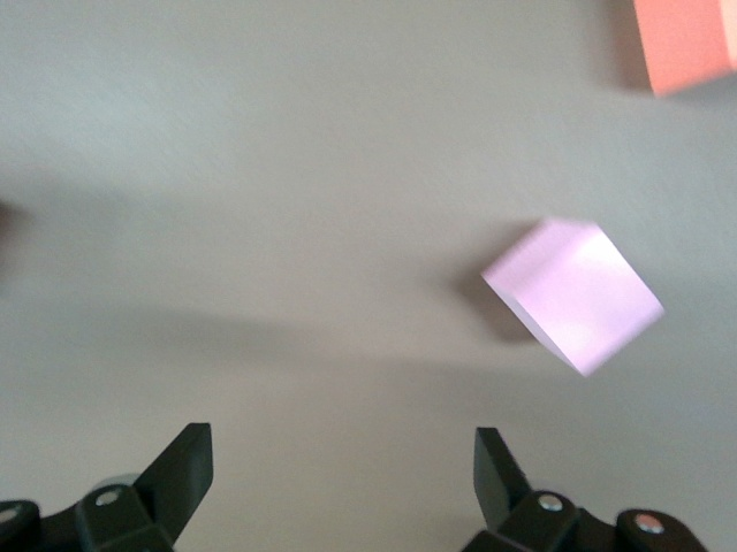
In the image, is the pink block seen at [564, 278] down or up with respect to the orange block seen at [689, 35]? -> down
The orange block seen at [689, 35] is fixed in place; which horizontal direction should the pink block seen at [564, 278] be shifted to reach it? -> right
